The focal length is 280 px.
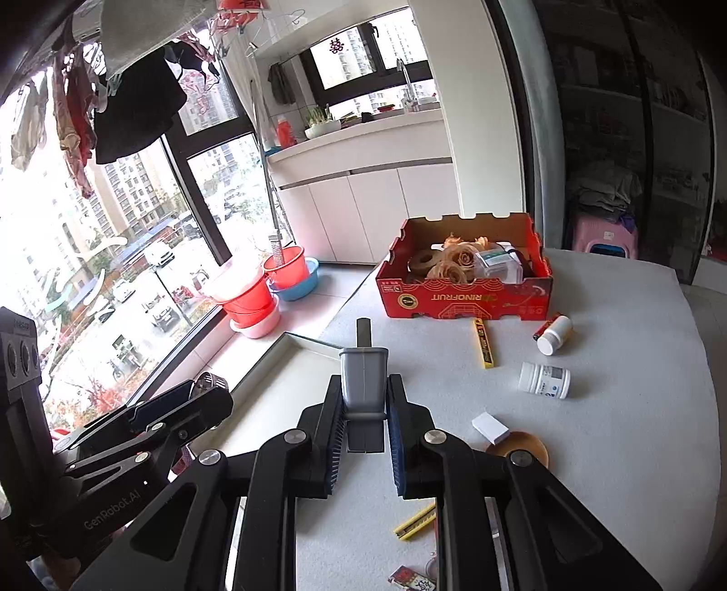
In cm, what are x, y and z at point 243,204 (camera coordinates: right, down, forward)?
(-78.3, -67.7, 156.8)

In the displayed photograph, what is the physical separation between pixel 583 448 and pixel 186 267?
178.9 centimetres

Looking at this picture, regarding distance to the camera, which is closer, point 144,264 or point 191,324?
point 144,264

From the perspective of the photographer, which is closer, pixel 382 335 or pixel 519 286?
pixel 519 286

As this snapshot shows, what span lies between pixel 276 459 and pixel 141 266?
1.633 metres

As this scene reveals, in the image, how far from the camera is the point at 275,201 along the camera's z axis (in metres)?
1.606

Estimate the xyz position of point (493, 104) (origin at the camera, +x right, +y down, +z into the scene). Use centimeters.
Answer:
(41.3, -67.4, 66.1)

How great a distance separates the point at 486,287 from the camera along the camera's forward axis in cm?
38.4

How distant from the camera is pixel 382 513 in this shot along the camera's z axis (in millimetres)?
248

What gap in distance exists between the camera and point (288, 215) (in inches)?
66.73

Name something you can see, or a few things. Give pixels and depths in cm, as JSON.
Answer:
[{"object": "white plug adapter", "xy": [490, 428], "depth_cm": 27.6}, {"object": "yellow bar", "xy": [483, 348], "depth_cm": 37.7}, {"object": "red cardboard box", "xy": [463, 296], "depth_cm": 41.2}]

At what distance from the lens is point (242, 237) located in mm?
1624

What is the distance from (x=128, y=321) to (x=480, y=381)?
1.653m

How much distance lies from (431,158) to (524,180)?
40.5 centimetres

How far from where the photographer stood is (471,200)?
3.125 ft

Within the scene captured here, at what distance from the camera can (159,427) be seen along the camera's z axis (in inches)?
3.72

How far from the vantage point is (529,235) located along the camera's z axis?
494 mm

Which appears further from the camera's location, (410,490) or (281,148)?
(281,148)
